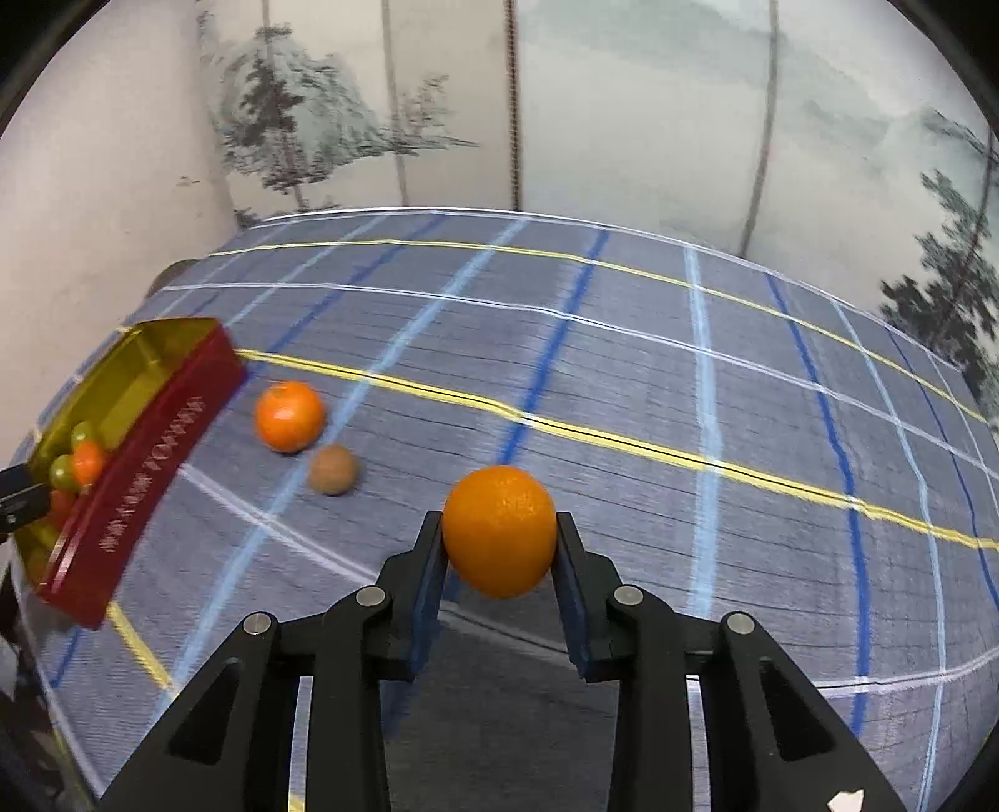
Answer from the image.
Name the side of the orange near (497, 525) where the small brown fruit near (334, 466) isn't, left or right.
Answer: right
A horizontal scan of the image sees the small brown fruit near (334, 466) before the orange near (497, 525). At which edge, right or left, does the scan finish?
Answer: right
